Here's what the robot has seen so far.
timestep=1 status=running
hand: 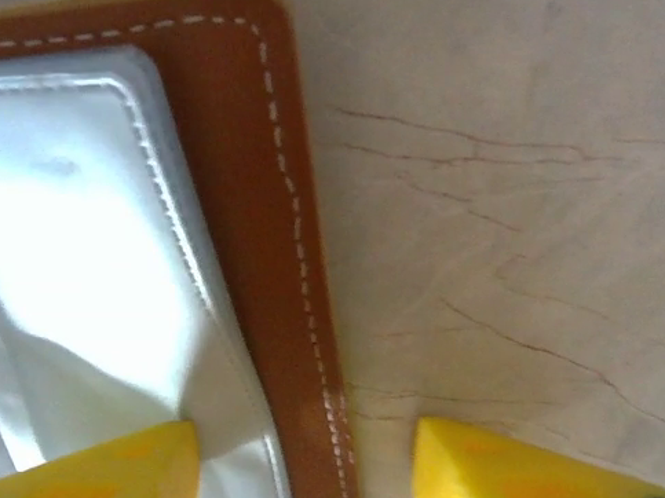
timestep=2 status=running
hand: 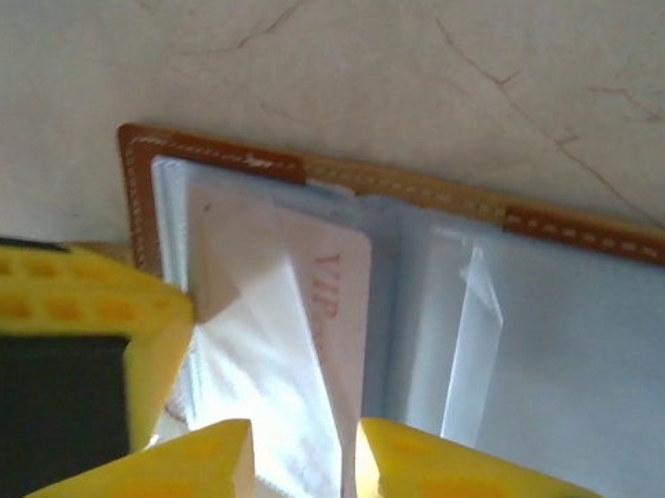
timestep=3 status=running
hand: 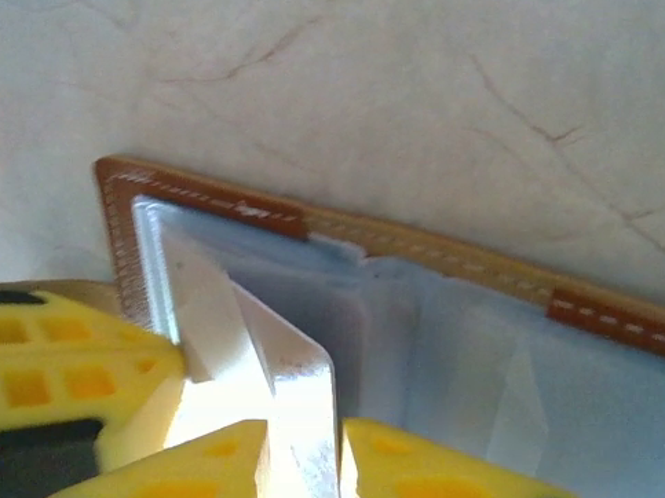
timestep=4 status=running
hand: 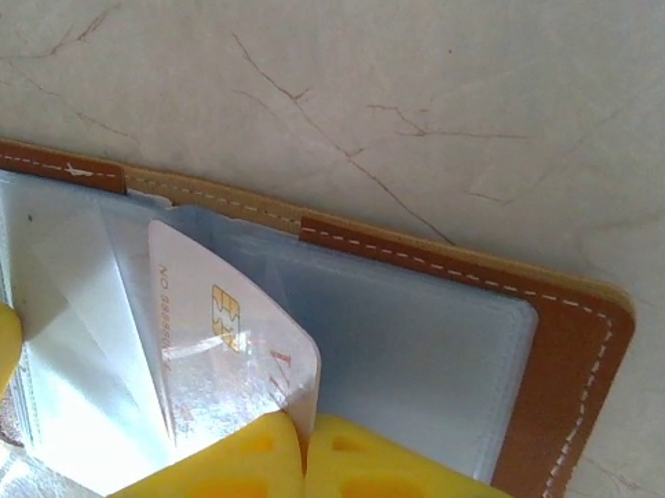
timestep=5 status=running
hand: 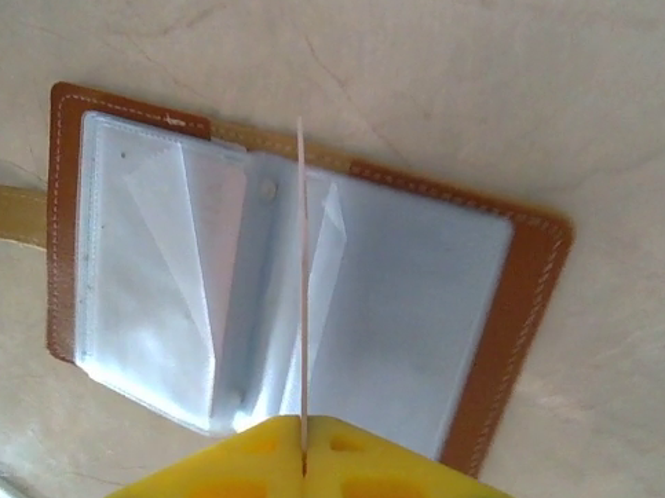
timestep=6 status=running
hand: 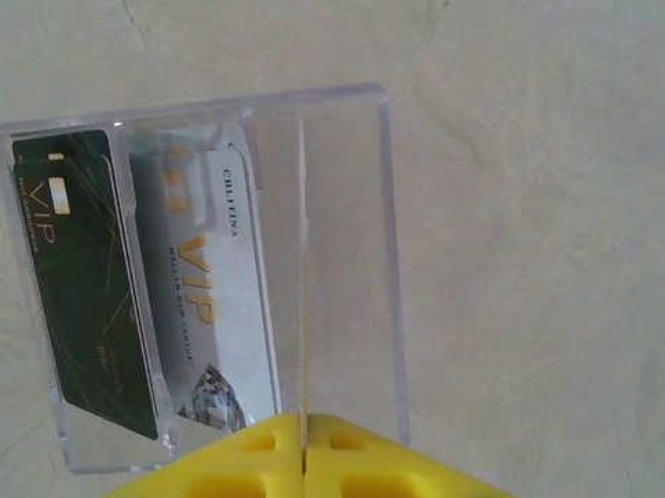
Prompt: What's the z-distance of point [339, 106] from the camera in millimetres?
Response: 193

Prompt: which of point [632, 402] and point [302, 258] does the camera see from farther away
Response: point [632, 402]

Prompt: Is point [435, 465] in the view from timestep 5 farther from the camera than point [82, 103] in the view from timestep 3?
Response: No

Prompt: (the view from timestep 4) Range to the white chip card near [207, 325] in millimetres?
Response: 106

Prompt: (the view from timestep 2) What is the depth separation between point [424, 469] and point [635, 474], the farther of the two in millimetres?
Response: 31

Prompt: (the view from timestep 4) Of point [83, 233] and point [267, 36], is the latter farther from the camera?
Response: No

